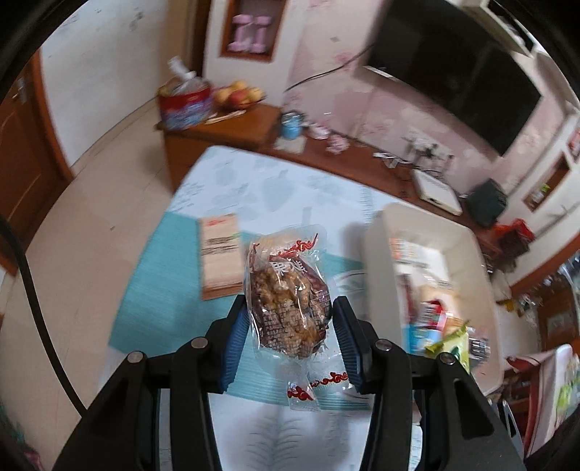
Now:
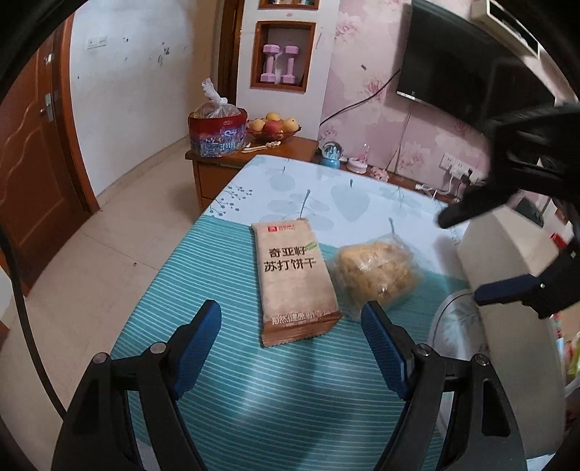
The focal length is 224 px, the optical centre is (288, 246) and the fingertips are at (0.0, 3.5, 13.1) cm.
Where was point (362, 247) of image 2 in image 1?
[268, 239]
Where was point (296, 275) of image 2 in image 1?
[223, 257]
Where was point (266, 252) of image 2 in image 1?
[206, 241]
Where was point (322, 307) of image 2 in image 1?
[236, 278]
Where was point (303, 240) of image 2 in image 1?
[231, 232]
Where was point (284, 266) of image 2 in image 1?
[216, 251]
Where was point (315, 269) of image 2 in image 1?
[236, 252]
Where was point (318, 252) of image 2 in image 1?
[240, 240]
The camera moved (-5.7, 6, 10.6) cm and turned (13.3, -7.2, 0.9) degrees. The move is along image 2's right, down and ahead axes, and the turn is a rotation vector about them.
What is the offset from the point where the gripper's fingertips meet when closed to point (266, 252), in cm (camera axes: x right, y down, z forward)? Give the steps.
Match in image 1: (206, 241)
Lens distortion: small
With the camera's turn undone = (206, 241) rotated by (-13.3, 7.2, -0.9) degrees = (236, 294)
Shift in y = 294 - 252 = 42 px
Pixels from centre = 294 - 246 = 48 px
Depth = (focal length * move down - pixels from centre * move ahead) / shift = (224 * 6 - 48 * 10.6) / 42 = (1344 - 508.8) / 42 = 835.2 / 42 = 19.9 cm
Right of the camera = (x - centre x) * depth / focal length = (266 - 288) * 19.9 / 224 = -2.0 cm
Down from the camera = (y - centre y) * depth / focal length = (252 - 246) * 19.9 / 224 = 0.5 cm
Offset = (right, down, depth) - fingertips = (-2.0, 0.5, 19.9) - (0.0, 3.5, 13.1) = (-2.0, -3.0, 6.8) cm
Between the fingers? no
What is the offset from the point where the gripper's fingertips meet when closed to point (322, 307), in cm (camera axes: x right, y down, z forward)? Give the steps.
Match in image 1: (236, 278)
Lens distortion: too large to triangulate
Estimated depth ≈ 16.4 cm
Right of the camera = (x - centre x) * depth / focal length = (322 - 288) * 16.4 / 224 = 2.5 cm
Down from the camera = (y - centre y) * depth / focal length = (307 - 246) * 16.4 / 224 = 4.5 cm
Offset = (right, down, depth) - fingertips = (2.5, 4.5, 16.4) - (0.0, 3.5, 13.1) = (2.5, 1.0, 3.3) cm
Between the fingers? no
